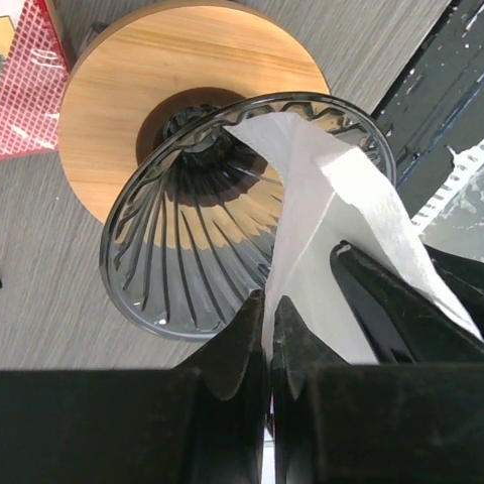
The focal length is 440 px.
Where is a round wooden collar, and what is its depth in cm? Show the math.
Location: (191, 52)
Edge pixels: (59, 150), (276, 25)
Apparent size = sqrt((276 - 59)**2 + (150 - 25)**2) = 250 px
Actual size ~ 9.9 cm
Distance from the camera = focal length * actual size / apparent size = 440 * 9.9 / 250 = 17.4 cm
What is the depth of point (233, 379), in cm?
7.2
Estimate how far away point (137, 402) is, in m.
0.032
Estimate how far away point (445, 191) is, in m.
0.394
